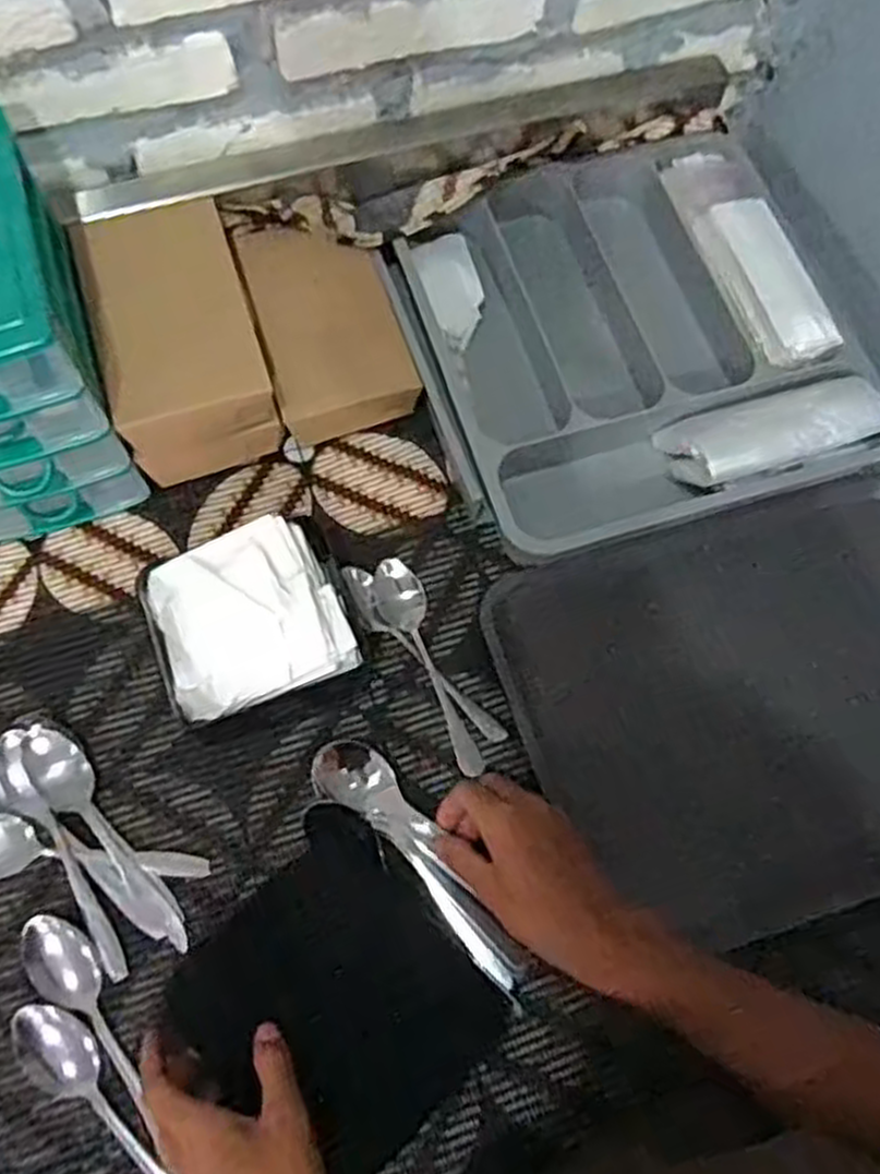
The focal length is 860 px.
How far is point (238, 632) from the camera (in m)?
0.534
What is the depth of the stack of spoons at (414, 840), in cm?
55.8
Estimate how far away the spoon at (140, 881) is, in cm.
55.8
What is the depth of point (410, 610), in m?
0.607
